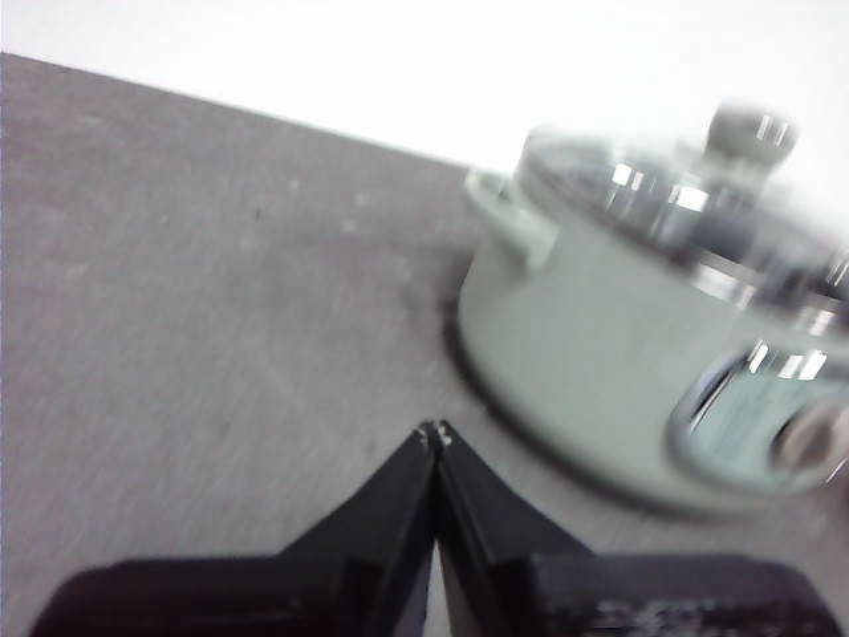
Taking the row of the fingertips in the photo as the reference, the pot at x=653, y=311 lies above it.
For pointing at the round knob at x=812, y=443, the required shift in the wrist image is down.
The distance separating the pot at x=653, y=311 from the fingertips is 180 mm.
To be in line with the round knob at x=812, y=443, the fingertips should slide 175 mm right.
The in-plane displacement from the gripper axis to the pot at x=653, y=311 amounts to 101 mm right and 22 mm down.
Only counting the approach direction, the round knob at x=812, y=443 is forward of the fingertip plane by 128 mm.
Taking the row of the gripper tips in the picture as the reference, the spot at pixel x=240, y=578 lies below it.
